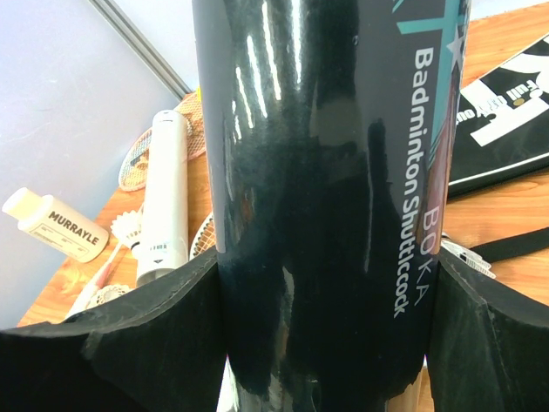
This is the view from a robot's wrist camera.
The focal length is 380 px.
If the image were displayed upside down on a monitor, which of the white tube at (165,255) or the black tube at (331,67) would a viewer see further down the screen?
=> the black tube
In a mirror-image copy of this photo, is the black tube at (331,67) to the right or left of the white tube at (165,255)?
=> left
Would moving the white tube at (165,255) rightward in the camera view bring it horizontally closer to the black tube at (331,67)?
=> yes
